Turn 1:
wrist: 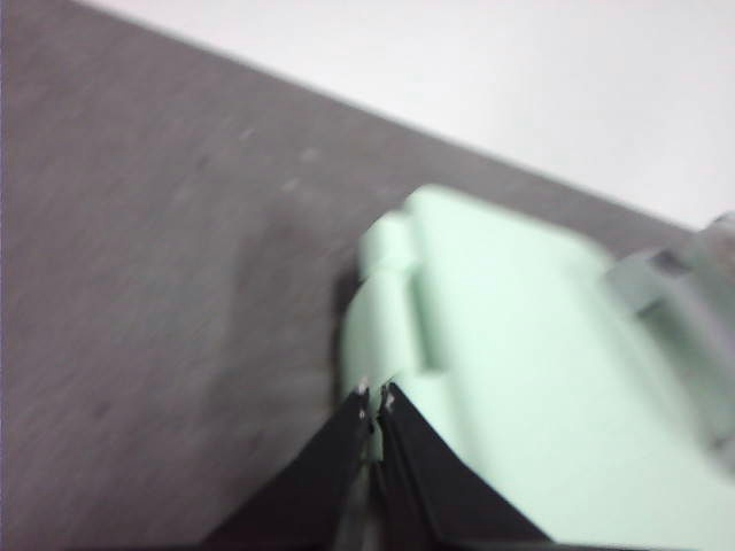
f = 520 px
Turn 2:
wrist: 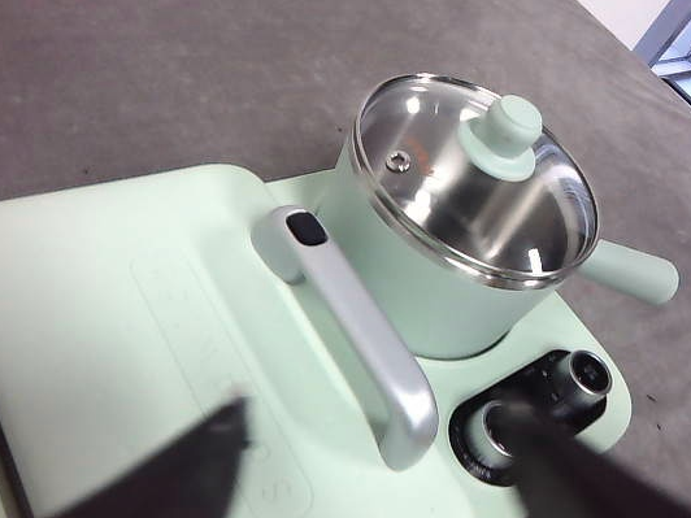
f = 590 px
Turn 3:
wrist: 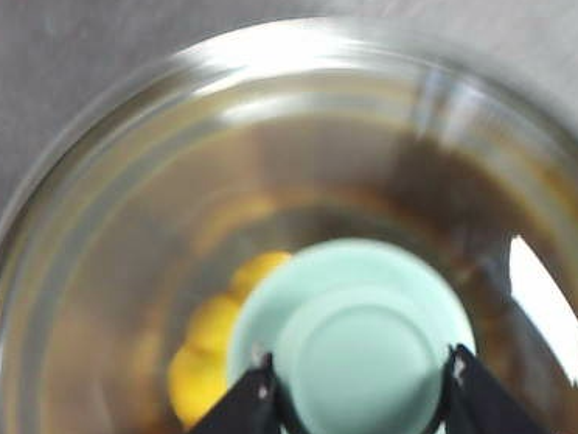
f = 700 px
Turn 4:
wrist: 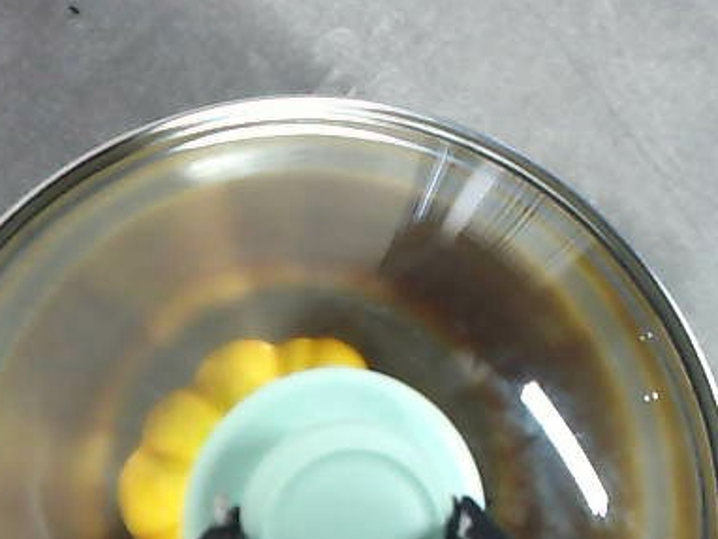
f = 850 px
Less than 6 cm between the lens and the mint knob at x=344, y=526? Nope
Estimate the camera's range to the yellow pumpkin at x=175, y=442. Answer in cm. 17.1 cm
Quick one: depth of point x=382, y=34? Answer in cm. 33.9 cm
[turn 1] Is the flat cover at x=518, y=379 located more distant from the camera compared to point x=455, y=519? Yep
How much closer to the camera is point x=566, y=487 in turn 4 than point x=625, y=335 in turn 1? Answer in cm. 13.7 cm
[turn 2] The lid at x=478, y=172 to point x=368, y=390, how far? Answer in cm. 13.4 cm
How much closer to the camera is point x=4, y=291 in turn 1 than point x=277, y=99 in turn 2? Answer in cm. 28.3 cm
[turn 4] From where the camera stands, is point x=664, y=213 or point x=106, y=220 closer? Point x=106, y=220
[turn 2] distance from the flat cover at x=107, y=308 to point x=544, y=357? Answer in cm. 27.0 cm
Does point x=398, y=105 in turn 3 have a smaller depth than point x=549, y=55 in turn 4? Yep
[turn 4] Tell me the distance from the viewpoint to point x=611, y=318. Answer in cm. 17.1 cm
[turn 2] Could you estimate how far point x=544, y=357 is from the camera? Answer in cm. 38.9 cm
